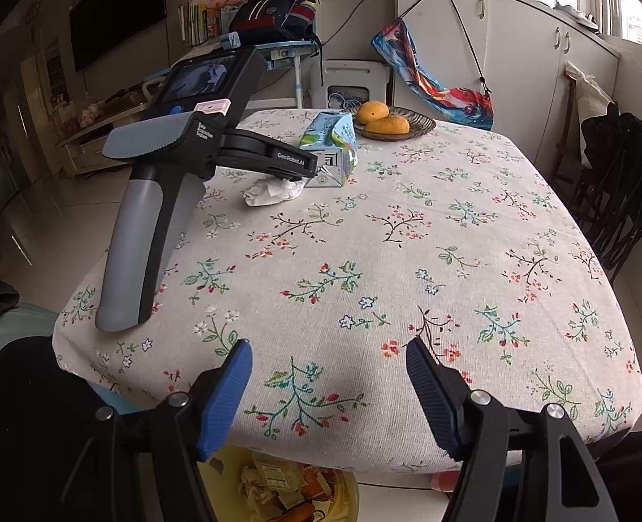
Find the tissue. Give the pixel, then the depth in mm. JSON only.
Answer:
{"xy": [273, 190], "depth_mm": 221}

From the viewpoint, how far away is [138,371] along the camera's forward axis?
0.427 feet

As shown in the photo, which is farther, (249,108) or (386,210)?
(249,108)

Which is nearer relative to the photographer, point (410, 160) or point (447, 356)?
point (447, 356)

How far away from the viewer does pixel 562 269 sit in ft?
0.55

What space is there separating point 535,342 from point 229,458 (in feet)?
1.40

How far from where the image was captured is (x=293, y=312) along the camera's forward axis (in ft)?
0.53

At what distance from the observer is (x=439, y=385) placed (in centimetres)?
7.8

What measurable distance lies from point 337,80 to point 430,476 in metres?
1.41

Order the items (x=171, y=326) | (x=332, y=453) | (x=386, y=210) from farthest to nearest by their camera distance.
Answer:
1. (x=386, y=210)
2. (x=171, y=326)
3. (x=332, y=453)

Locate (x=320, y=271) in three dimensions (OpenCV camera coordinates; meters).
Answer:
(0.000, 0.007, 0.184)

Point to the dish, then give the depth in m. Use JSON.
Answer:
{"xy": [421, 125], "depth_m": 0.364}

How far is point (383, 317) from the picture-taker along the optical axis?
0.15 meters

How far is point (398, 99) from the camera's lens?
1.06 m

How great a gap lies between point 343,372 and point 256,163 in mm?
143

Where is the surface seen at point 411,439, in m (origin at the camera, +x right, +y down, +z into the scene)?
(0.041, 0.082, 0.102)

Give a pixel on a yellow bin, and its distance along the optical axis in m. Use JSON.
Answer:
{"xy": [284, 499], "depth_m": 0.325}

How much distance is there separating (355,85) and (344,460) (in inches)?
51.74

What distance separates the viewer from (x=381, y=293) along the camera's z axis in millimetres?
167

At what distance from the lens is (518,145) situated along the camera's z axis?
1.01 metres
